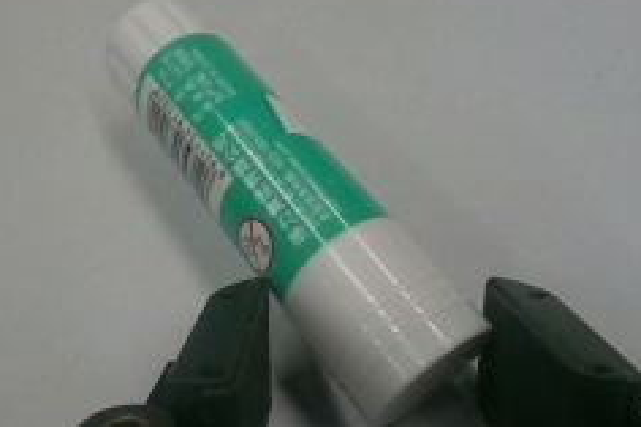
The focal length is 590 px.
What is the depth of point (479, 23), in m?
0.157
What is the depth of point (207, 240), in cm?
12.4
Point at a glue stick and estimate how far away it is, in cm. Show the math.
Location: (286, 240)
Edges: (237, 243), (332, 154)
Apparent size = √((332 - 237)² + (243 - 154)²) = 130 px
Real size ≈ 2.0 cm
Depth = focal length × real size / apparent size = 590 × 2.0 / 130 = 9.1 cm
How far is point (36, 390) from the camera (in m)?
0.108
